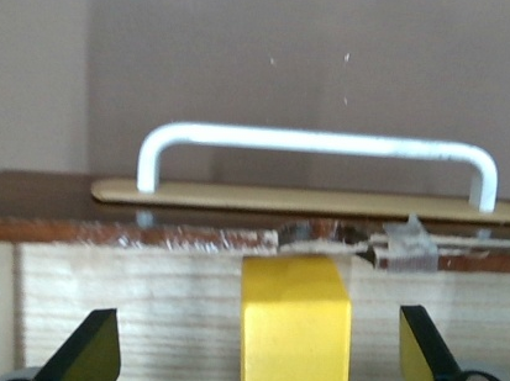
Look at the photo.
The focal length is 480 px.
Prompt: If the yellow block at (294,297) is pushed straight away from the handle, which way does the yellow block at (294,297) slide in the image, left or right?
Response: Right.

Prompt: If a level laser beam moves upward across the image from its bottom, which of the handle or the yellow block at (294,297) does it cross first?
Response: The yellow block.

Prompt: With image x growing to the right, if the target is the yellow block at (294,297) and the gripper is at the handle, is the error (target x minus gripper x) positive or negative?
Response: Positive.

